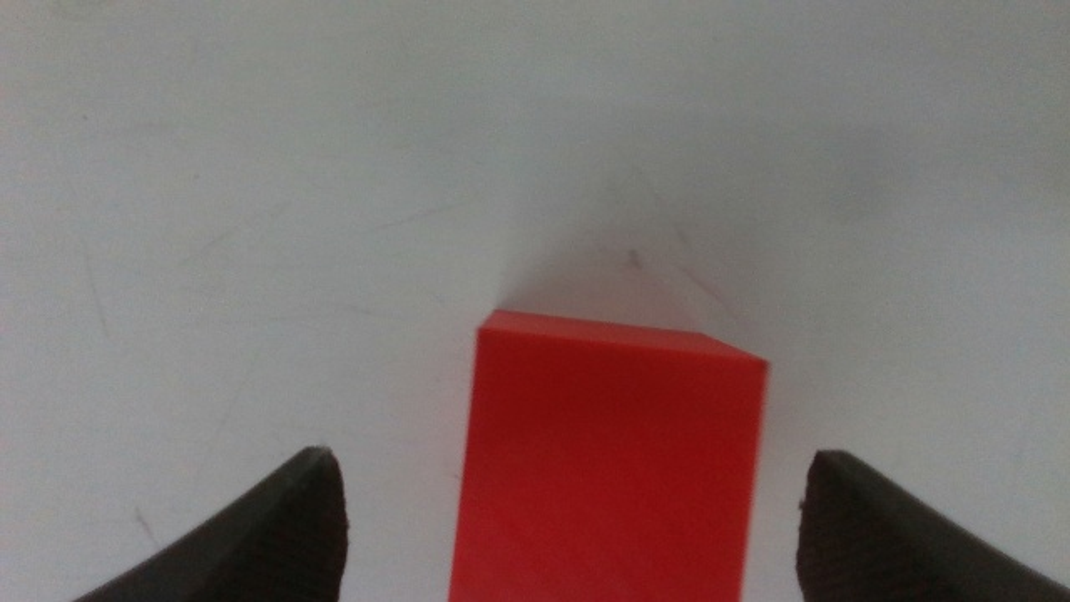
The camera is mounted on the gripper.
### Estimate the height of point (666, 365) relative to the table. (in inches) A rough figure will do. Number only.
2

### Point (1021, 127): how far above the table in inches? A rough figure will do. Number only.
0

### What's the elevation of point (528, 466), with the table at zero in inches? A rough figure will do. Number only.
2

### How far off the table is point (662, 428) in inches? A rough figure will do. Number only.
2

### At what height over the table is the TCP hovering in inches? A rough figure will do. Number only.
2

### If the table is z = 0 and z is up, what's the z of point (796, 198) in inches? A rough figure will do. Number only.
0

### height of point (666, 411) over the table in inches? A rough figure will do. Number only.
2

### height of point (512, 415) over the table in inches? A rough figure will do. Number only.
2

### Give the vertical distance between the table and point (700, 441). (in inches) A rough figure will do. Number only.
2

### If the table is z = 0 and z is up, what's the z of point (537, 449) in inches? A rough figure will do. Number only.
2

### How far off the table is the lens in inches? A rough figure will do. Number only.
7

